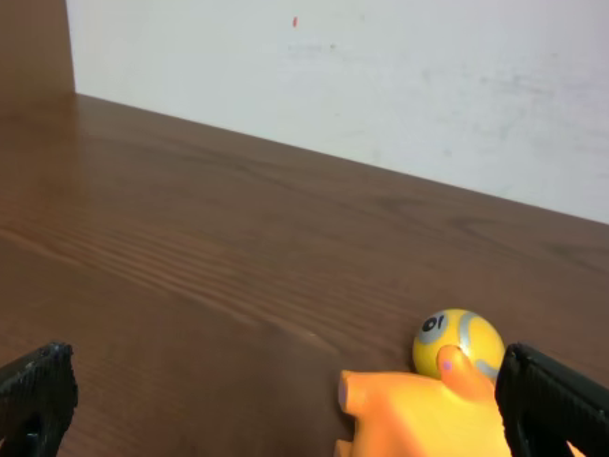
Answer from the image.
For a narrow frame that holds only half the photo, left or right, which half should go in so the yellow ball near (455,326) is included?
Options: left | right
right
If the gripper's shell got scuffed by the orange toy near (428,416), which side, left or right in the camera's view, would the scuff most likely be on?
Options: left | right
right
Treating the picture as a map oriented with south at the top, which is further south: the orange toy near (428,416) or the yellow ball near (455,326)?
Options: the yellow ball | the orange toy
the yellow ball
